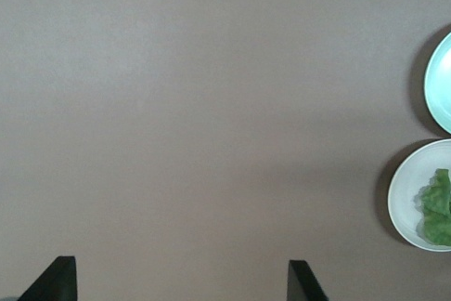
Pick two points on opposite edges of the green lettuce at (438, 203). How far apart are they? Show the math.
Physical size ≈ 12.9 cm
Edge pixels: (436, 170), (442, 244)
Size in the image = sqrt((442 - 436)^2 + (244 - 170)^2) = 74 px
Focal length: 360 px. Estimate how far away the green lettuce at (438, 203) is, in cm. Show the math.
Distance = focal length * physical size / size in the image = 360 * 12.9 / 74 = 62.8 cm
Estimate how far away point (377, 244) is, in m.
0.64
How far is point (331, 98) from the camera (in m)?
0.60
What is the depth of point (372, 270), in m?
0.65
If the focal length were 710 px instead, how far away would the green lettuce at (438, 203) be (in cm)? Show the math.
Distance = focal length * physical size / size in the image = 710 * 12.9 / 74 = 123.8 cm
